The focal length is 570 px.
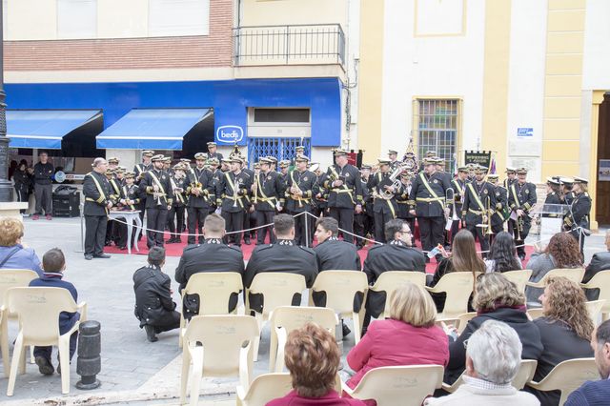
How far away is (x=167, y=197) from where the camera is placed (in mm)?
12922

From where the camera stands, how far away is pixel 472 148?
54.5ft

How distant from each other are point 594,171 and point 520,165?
2238 mm

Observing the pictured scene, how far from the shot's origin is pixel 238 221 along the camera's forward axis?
13109 millimetres

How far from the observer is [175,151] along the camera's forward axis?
63.1ft

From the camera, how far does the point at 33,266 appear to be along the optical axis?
6082 millimetres

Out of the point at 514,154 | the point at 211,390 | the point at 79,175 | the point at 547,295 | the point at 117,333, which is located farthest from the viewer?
the point at 79,175

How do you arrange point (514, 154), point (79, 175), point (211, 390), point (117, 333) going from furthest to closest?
point (79, 175), point (514, 154), point (117, 333), point (211, 390)

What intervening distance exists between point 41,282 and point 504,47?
14.7 m

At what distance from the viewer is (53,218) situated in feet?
58.7

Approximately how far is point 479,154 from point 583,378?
1282 cm

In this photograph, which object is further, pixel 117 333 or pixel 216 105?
pixel 216 105

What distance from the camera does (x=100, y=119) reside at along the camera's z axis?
19.1 meters

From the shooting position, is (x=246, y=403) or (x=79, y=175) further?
(x=79, y=175)

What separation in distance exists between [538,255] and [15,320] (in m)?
5.74

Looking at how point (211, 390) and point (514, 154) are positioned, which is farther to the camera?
point (514, 154)

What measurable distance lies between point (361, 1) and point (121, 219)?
9.75 m

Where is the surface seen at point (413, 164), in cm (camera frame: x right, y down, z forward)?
(266, -95, 1409)

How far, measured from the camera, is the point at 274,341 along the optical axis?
5.22m

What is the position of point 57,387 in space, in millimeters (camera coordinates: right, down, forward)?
(-2216, 1652, 5133)

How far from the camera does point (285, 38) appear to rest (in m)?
17.5

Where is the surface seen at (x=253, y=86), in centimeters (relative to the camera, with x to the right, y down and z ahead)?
(-158, -355, 1741)

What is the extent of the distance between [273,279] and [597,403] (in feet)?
11.7
